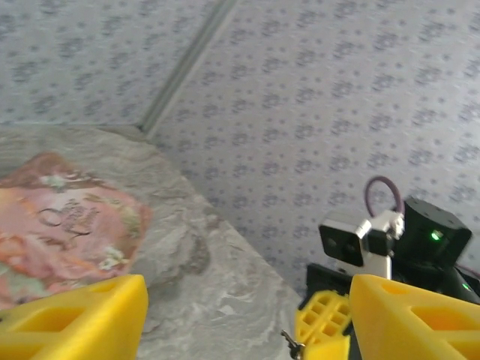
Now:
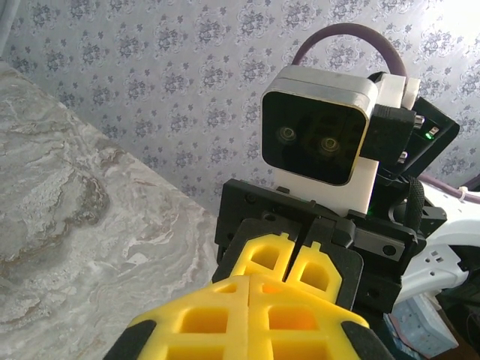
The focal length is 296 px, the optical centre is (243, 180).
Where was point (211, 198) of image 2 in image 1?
[290, 270]
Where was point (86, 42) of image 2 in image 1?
[208, 134]
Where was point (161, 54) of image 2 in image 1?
[264, 146]
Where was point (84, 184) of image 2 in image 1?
[194, 241]
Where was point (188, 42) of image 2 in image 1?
[286, 138]
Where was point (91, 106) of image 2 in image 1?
[202, 180]
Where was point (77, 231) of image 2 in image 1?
[187, 276]
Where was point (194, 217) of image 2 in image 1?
[274, 284]
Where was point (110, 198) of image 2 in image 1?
[211, 255]
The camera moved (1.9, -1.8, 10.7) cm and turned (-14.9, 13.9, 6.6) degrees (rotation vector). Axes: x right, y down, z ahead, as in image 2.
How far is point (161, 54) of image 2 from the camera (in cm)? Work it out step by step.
Match in image 1: (264, 146)
Lens distortion: small
With the camera's turn undone = (264, 146) rotated by (14.9, -13.9, -6.6) degrees = (181, 64)
Shift in x = 181 - 161 = 20 px
Pixels from centre = 181 - 243 = -62 px
Depth = (focal length * move right - pixels from centre * move ahead) / shift = (296 * 1.9 - (-62) * 10.7) / 20 = (562.4 - (-663.4)) / 20 = 1225.8 / 20 = 61.3 cm
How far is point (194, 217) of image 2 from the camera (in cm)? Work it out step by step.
Match in image 1: (274, 284)
Lens distortion: small
With the camera's turn undone = (274, 284) rotated by (14.9, -13.9, -6.6) degrees = (209, 203)
Shift in x = 209 - 194 = 15 px
Pixels from centre = 209 - 243 = -34 px
Depth = (focal length * move right - pixels from centre * move ahead) / shift = (296 * 1.9 - (-34) * 10.7) / 15 = (562.4 - (-363.8)) / 15 = 926.2 / 15 = 61.7 cm
